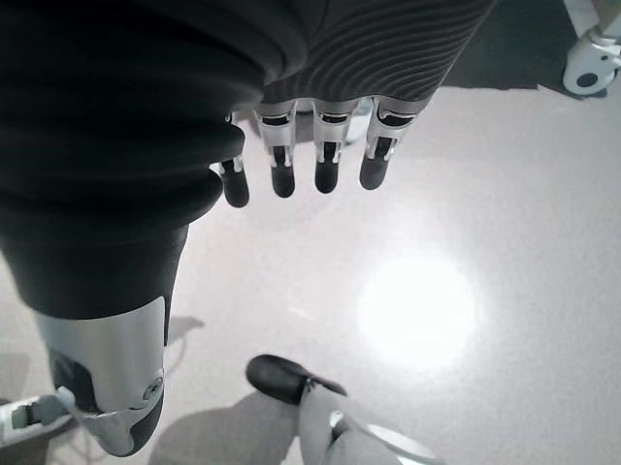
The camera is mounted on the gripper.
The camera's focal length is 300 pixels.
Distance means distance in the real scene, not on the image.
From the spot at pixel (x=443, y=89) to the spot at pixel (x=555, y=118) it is 24.8 cm.
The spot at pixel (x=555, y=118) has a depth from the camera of 65.7 cm.
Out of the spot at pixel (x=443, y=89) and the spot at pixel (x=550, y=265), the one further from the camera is the spot at pixel (x=443, y=89).
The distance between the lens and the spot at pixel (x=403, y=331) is 56.8 cm.
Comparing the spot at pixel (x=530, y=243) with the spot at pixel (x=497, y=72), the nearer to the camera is the spot at pixel (x=530, y=243).
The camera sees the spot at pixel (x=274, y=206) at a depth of 64.8 cm.
